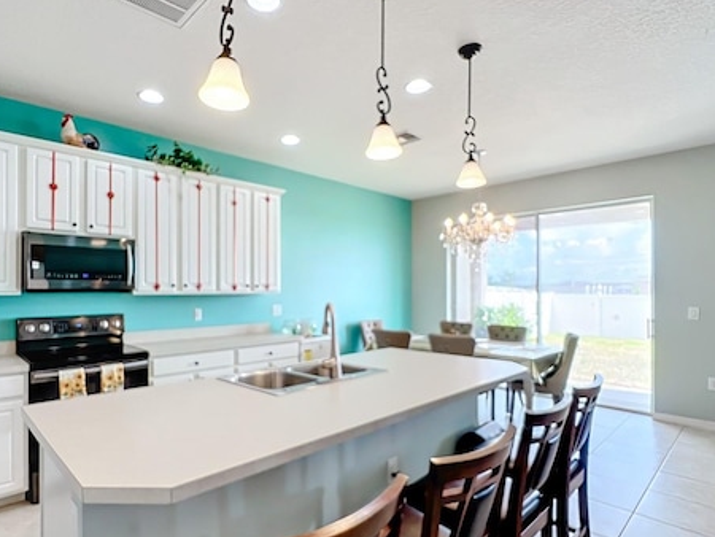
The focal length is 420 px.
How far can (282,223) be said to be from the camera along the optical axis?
16.1ft

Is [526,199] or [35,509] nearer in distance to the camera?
[35,509]

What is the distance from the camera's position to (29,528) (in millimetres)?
2201

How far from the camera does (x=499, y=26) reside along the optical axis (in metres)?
2.41

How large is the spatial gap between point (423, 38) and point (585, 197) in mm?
3701

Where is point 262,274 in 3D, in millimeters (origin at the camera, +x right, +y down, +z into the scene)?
(-991, 61, 4250)

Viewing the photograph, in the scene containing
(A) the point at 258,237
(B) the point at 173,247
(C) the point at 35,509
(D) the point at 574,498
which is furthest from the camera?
(A) the point at 258,237

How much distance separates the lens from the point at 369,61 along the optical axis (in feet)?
8.80

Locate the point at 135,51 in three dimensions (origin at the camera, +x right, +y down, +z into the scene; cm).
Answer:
(-132, -128, 242)

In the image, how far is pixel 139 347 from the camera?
3.35m

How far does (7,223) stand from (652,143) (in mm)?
5601

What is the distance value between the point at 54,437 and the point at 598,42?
10.6 ft

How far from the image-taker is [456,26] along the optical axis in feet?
7.79

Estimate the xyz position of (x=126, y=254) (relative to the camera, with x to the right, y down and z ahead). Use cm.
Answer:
(-186, -11, 321)

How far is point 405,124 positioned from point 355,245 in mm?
2370

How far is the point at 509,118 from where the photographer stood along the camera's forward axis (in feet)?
12.1

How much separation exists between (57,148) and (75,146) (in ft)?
0.47

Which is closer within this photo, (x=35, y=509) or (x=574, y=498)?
(x=35, y=509)

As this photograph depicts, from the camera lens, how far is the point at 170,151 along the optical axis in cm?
390

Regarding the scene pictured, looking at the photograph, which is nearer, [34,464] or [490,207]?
[34,464]

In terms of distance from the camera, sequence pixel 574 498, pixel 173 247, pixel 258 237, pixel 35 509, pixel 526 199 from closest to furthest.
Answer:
1. pixel 35 509
2. pixel 574 498
3. pixel 173 247
4. pixel 258 237
5. pixel 526 199

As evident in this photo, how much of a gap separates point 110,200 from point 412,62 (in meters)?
2.41

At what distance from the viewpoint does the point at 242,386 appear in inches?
75.5
